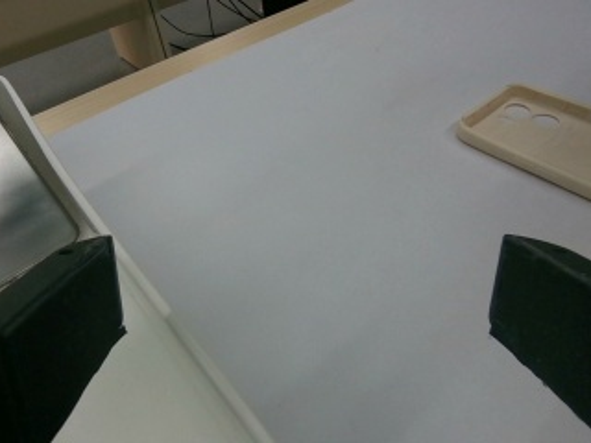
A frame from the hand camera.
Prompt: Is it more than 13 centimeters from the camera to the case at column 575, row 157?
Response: yes

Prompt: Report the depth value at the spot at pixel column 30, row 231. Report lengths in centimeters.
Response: roughly 23.0 centimeters

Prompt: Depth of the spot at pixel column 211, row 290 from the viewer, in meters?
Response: roughly 0.225 meters

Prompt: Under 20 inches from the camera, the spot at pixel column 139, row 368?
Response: yes

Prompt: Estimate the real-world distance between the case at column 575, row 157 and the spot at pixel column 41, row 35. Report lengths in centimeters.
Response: roughly 164.2 centimeters

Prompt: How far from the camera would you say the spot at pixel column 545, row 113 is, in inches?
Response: roughly 12.5 inches

